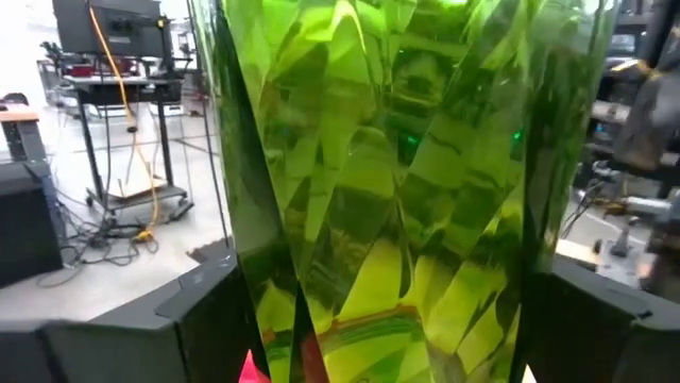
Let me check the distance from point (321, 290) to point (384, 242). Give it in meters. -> Straight-line distance, point (321, 290) to point (384, 242): 0.018 meters.
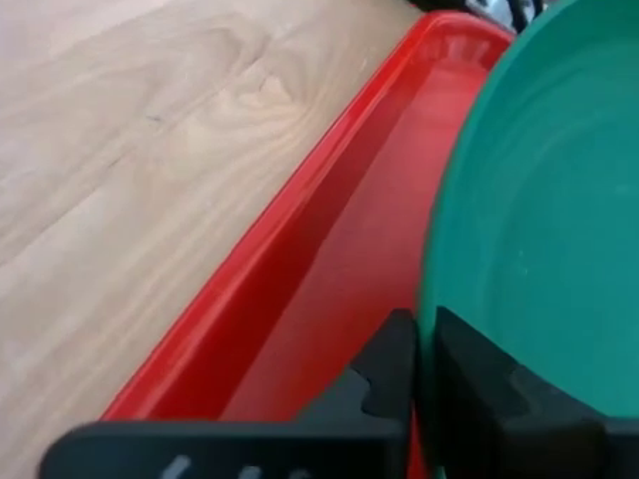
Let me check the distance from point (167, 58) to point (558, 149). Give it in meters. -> Straight-line distance, point (167, 58) to point (558, 149): 0.158 meters.
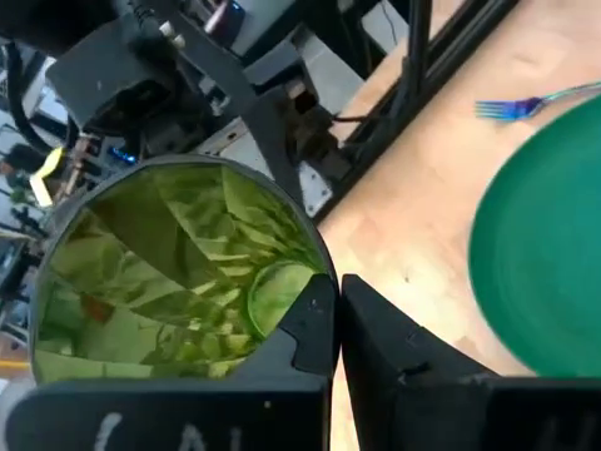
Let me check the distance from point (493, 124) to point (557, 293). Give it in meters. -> Straight-line distance, point (493, 124) to point (557, 293): 0.217 meters.
